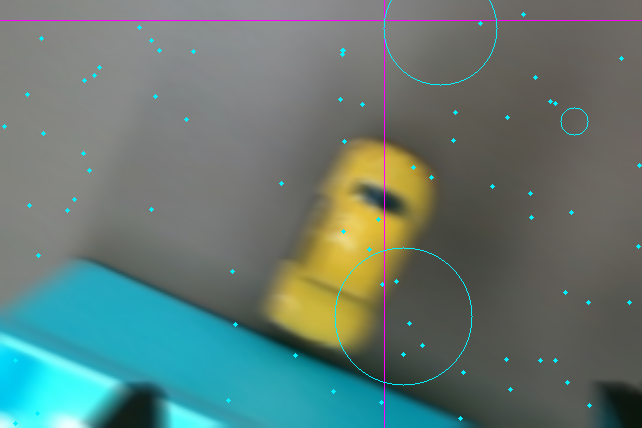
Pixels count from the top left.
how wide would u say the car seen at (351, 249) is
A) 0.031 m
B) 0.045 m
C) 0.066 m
B
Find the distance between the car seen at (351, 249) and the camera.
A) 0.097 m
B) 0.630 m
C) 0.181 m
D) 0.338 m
D
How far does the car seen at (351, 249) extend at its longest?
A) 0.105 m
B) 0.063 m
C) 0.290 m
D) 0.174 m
A
